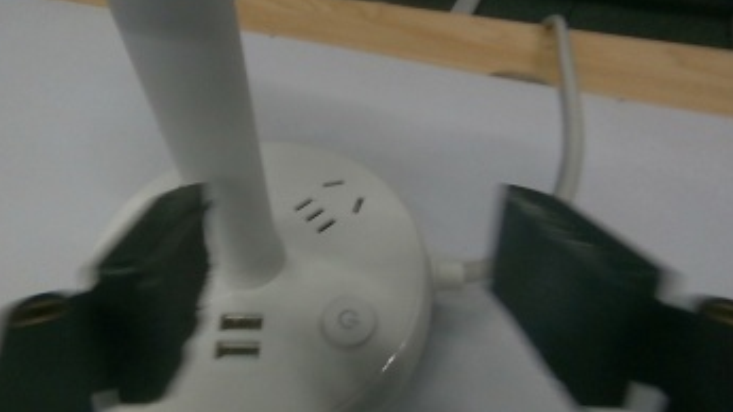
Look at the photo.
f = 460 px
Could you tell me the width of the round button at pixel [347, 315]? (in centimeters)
1.5 centimeters.
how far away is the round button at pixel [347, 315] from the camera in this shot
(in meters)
0.137 meters.
